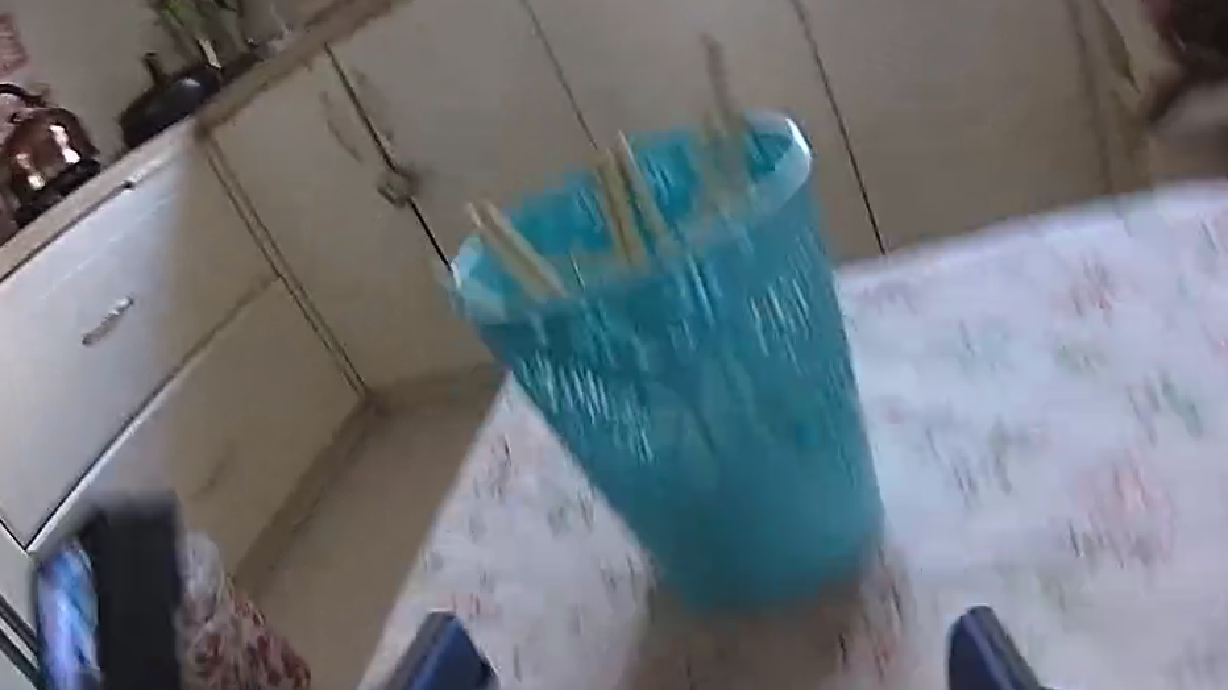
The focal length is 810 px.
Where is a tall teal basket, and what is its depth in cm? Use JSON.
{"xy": [700, 383], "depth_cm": 25.6}
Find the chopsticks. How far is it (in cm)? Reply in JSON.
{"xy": [618, 207], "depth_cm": 32.9}
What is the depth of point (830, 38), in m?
1.026
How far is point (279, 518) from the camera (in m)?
1.387
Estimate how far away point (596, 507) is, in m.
0.417
